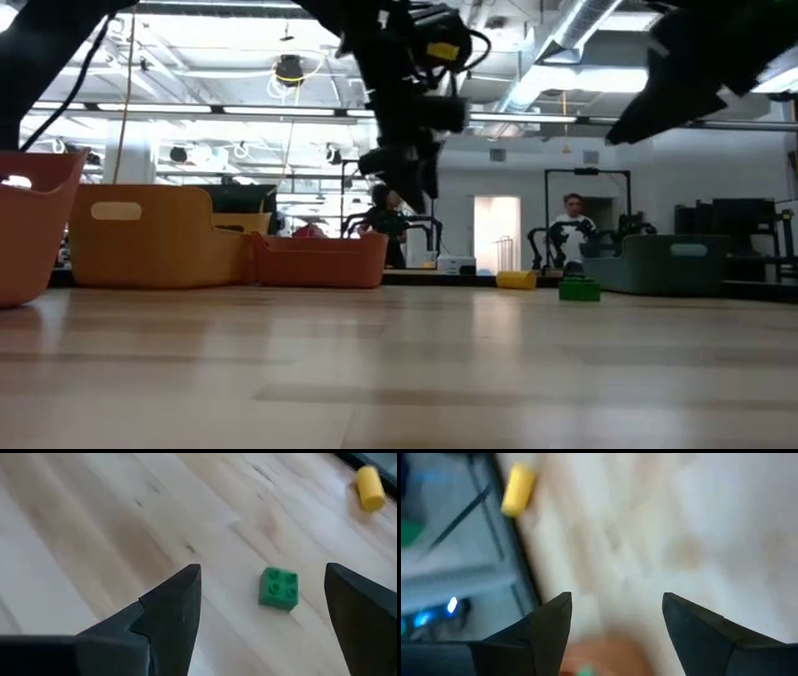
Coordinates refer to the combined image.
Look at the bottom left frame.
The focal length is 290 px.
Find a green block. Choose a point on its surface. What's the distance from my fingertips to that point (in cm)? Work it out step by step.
Where the fingertips would meet: at (263, 576), depth ≈ 10.9 cm
Green block: at (279, 588), depth ≈ 26.1 cm
Forward = object depth - fingertip depth = 26.1 - 10.9 = 15.2 cm
Right of the fingertips ≈ 2.9 cm
Down from the fingertips ≈ 3.6 cm
Total distance = √(forward² + right² + down²) = √(15.2² + 2.9² + 3.6²) = 15.9 cm
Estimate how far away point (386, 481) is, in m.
0.429
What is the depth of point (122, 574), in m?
0.253
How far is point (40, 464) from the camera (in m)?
0.302
